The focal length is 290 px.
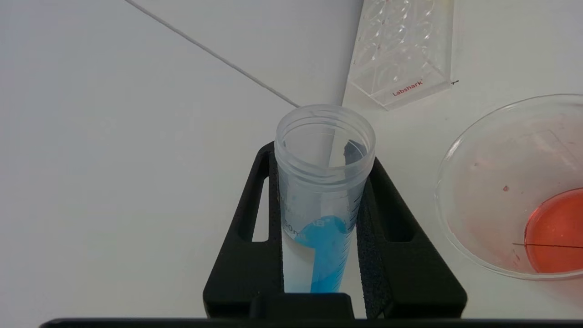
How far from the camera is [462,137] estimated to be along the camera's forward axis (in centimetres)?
15.2

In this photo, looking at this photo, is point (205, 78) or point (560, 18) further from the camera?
point (205, 78)

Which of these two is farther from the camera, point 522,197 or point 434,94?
point 434,94

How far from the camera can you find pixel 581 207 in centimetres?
17.8

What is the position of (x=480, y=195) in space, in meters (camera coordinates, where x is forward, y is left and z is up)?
(0.168, -0.111, -0.019)

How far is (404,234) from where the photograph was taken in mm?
83

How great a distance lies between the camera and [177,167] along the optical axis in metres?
0.318

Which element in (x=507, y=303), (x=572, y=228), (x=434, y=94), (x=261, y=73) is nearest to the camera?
(x=572, y=228)

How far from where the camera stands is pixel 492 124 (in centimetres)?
14.7

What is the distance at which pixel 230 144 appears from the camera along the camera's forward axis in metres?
0.359

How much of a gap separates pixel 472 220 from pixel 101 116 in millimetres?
324

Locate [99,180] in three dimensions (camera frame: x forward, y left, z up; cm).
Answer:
(27.7, 17.9, -1.8)

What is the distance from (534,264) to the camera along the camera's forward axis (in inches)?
7.34

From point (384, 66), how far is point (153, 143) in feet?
0.846

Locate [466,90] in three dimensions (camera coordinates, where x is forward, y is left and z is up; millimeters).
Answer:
(290, -177, 71)

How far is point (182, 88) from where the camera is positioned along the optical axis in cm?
33.9

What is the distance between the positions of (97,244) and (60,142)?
100 millimetres

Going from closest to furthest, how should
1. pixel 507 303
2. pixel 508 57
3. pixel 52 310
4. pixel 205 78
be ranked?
pixel 507 303
pixel 52 310
pixel 508 57
pixel 205 78

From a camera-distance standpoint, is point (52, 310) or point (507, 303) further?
point (52, 310)

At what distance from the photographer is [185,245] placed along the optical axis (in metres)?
0.306

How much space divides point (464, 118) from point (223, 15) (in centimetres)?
31.5

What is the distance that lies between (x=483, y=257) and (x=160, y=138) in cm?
29.9

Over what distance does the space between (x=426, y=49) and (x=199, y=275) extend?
0.328 metres
